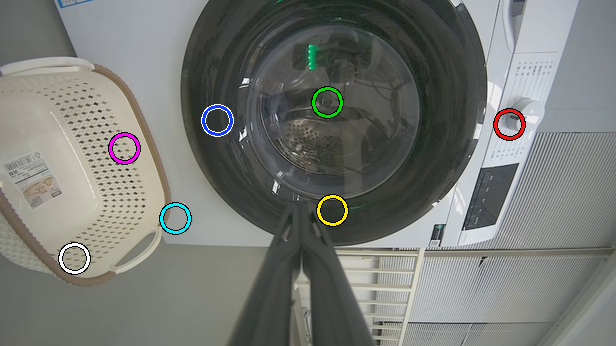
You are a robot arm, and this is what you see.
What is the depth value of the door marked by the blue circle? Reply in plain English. The distance from the camera to the door marked by the blue circle comes out to 36.4 cm.
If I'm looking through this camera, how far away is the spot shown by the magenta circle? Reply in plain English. The z-distance from the camera to the spot shown by the magenta circle is 40.4 cm.
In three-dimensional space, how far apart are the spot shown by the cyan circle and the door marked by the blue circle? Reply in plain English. The actual distance between the spot shown by the cyan circle and the door marked by the blue circle is close to 29.2 cm.
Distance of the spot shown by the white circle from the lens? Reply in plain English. The spot shown by the white circle lies at roughly 33.1 cm from the camera.
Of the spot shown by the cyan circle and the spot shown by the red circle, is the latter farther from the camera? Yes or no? no
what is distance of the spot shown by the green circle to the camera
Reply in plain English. In camera coordinates, the spot shown by the green circle has a depth of 38.4 cm.
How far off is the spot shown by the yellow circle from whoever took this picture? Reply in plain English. Looking through the camera, the spot shown by the yellow circle is about 42.9 cm away.
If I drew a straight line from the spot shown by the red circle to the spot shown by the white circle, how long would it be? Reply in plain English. The 3D distance between the spot shown by the red circle and the spot shown by the white circle comes to 68.3 cm.
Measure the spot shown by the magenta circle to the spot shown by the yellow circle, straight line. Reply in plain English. Going straight from the spot shown by the magenta circle to the spot shown by the yellow circle covers 38.5 cm.
